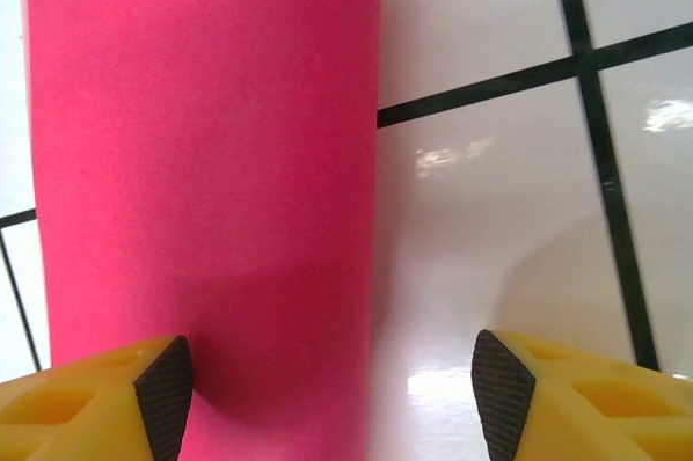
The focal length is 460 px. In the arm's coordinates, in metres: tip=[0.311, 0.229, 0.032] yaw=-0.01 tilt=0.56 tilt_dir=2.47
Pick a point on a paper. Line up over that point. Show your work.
Paper: pixel (206, 137)
Going straight down, the gripper lands at: (331, 356)
Offset right in the picture ≈ -0.021 m
Offset up in the picture ≈ 0.045 m
Picture right, in the arm's axes = (cos(yaw), sin(yaw)) = (cos(-0.01), sin(-0.01)) = (1.000, -0.010)
Picture up, in the arm's axes = (-sin(yaw), cos(yaw)) = (0.010, 1.000)
Move = offset right × picture right + offset up × picture up = -0.021 × (1.000, -0.010) + 0.045 × (0.010, 1.000) = (-0.021, 0.045) m
Goal = tip + move = (0.311, 0.229) + (-0.021, 0.045) = (0.290, 0.274) m
Distance to move = √((-0.021)² + 0.045²) = 0.050 m
Lined up before the move (within 0.02 m)? 0.050 ≥ 0.02, so no
